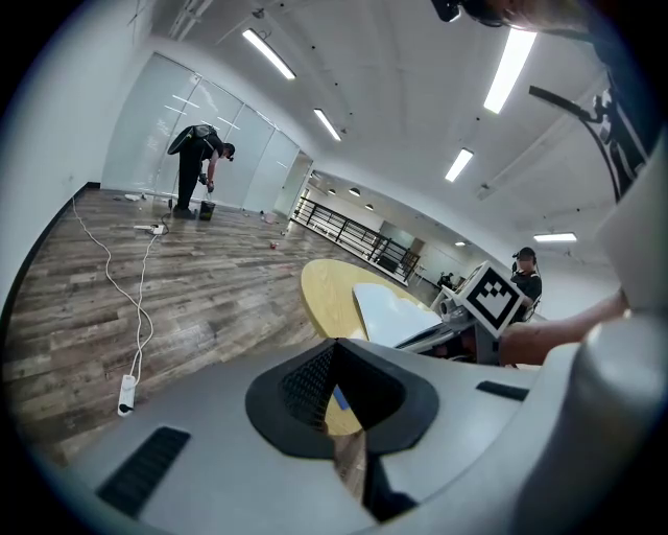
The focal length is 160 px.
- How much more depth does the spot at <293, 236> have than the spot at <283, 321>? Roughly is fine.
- 245 cm
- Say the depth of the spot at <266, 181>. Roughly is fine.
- 393 cm
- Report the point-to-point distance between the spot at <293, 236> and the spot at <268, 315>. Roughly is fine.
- 273 cm
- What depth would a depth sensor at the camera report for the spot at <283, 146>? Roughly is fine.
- 366 cm
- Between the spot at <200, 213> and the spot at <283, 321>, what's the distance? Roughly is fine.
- 230 cm
